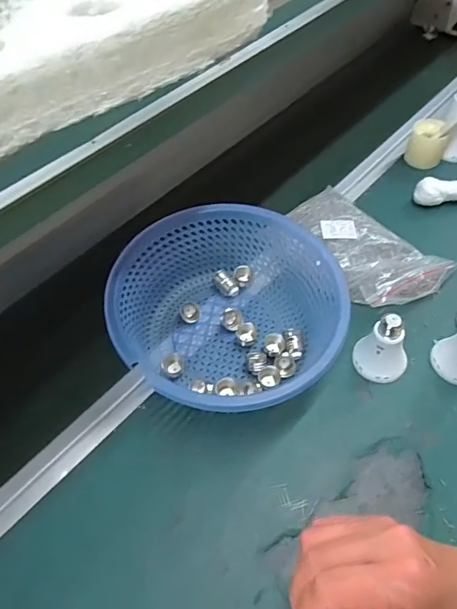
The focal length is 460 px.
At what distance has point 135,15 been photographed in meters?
0.217

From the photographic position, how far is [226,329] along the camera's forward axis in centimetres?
61.6

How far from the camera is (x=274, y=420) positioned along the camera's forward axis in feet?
1.779

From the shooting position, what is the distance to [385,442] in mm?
532

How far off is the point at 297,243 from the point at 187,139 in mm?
327

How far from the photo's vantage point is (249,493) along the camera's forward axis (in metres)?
0.499

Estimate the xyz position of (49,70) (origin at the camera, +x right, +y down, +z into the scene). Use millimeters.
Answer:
(-80, -104, 206)

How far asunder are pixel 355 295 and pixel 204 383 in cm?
23.8

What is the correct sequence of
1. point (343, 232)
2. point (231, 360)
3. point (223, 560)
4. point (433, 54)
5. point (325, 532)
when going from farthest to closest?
1. point (433, 54)
2. point (343, 232)
3. point (231, 360)
4. point (223, 560)
5. point (325, 532)

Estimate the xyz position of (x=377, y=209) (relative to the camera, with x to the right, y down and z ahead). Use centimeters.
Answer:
(25.0, -15.9, 77.6)

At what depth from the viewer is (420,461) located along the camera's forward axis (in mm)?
517

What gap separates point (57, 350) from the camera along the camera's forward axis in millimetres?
656

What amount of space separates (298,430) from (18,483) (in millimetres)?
318

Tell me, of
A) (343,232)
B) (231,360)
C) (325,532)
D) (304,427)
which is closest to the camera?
(325,532)

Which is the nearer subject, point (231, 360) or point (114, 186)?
point (231, 360)

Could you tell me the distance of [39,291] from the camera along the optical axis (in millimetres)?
652

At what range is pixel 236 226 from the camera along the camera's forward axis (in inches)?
24.62

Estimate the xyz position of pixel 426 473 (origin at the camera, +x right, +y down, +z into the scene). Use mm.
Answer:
(217, 185, 508)

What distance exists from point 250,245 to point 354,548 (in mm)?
449

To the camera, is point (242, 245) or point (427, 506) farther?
point (242, 245)

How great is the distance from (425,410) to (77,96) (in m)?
0.506

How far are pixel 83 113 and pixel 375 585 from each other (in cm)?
26.9

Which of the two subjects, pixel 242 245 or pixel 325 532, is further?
pixel 242 245
